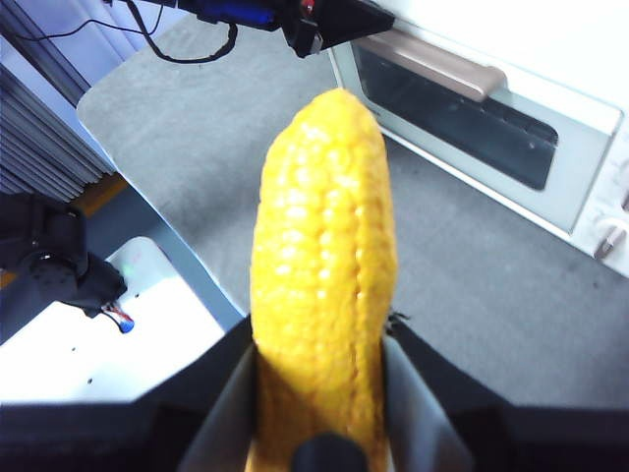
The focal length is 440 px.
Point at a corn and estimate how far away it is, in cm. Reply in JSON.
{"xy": [323, 285], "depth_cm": 9.6}
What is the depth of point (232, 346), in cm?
10.3
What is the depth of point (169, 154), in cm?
64.2
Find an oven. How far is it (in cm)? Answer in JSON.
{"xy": [511, 129], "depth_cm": 35.6}
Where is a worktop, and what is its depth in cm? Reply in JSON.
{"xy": [472, 296], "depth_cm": 43.6}
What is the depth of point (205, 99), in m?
0.680
